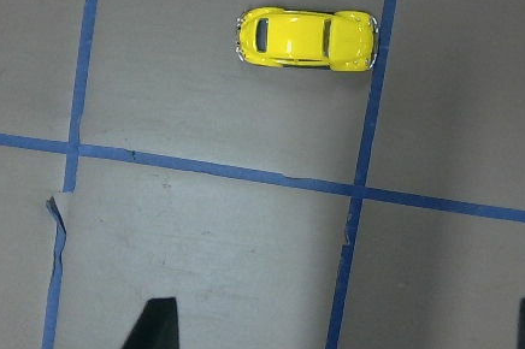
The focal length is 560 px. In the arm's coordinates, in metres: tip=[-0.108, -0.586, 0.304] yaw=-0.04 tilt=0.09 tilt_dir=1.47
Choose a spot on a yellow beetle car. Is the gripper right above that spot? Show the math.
Yellow beetle car: at (275, 36)
Going straight down, the gripper lands at: (317, 170)
Error right in the picture ≈ -0.031 m
Error up in the picture ≈ 0.109 m
Picture right, in the arm's axes = (cos(yaw), sin(yaw)) = (cos(-0.04), sin(-0.04)) = (0.999, -0.040)
Picture up, in the arm's axes = (-sin(yaw), cos(yaw)) = (0.040, 0.999)
Move = error right × picture right + error up × picture up = -0.031 × (0.999, -0.040) + 0.109 × (0.040, 0.999) = (-0.027, 0.110) m
Target = tip + move = (-0.108, -0.586) + (-0.027, 0.110) = (-0.135, -0.476) m
Distance to move = √((-0.027)² + 0.110²) = 0.113 m
Lined up (within 0.02 m)? 0.113 ≥ 0.02, so no
